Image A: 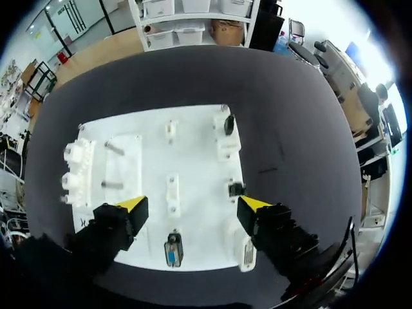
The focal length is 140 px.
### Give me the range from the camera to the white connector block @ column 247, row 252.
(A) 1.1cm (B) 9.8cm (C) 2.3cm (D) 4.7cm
(B)

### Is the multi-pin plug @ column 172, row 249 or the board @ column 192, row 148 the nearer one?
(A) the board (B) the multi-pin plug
(B)

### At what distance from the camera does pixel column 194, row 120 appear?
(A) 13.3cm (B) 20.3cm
(B)

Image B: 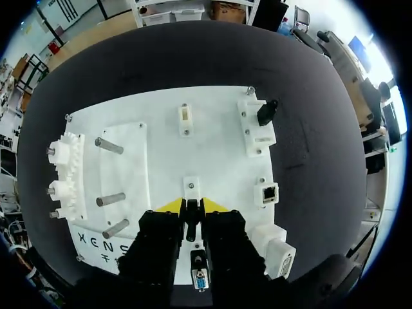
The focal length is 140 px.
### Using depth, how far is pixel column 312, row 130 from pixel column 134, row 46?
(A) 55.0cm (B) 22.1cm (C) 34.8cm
(C)

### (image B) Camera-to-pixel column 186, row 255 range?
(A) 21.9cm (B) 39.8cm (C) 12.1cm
(C)

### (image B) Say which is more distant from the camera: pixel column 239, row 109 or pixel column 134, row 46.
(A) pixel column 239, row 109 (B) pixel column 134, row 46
(B)

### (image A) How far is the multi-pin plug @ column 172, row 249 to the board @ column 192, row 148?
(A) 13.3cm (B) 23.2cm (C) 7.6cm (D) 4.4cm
(A)

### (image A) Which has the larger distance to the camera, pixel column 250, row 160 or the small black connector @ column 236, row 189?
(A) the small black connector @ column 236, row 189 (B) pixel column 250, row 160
(B)

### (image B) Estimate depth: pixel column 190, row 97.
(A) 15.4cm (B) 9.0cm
(A)

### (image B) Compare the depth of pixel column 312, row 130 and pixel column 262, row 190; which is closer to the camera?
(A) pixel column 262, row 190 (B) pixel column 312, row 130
(A)

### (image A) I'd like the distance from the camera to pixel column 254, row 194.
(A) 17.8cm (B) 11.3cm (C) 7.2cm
(A)

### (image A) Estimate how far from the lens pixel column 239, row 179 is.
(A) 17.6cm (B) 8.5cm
(A)

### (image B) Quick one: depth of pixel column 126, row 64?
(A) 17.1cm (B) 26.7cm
(A)

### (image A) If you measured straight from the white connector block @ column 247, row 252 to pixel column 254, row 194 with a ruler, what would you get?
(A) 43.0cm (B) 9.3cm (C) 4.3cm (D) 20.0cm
(B)

